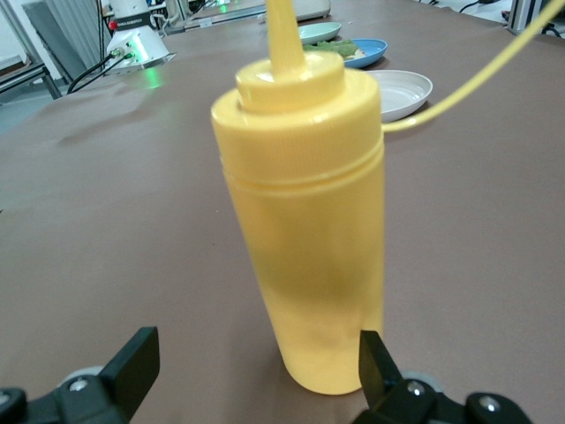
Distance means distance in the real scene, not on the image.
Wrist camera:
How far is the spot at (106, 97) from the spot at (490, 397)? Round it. Close to 40 inches.
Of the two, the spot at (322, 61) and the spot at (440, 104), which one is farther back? The spot at (440, 104), by depth.
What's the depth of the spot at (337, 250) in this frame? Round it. 5 inches or so.
